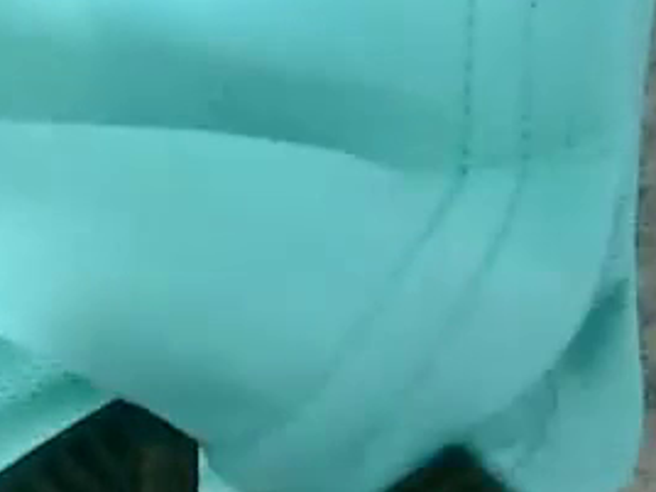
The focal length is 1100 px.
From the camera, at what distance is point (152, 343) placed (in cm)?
12.0

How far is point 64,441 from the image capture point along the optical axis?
114 mm

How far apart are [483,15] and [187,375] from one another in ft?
0.168

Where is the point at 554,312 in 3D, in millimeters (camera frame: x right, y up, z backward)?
(25, -7, -124)

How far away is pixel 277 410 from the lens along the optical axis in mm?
123

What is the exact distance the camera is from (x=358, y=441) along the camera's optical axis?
4.81 inches

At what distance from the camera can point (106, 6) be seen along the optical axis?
12.0 cm

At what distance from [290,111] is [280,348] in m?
0.027

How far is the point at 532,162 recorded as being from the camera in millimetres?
125

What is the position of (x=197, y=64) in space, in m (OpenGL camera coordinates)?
(-0.015, 0.020, -0.122)

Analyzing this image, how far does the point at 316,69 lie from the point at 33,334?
0.043m

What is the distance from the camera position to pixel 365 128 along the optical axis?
124mm

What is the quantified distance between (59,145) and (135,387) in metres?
0.028

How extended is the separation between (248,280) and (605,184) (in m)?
0.041

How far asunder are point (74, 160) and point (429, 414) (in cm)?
4.8

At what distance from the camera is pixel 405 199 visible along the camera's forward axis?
4.87 inches

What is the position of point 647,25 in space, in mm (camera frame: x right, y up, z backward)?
(36, 25, -125)

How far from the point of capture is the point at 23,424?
12.7 centimetres
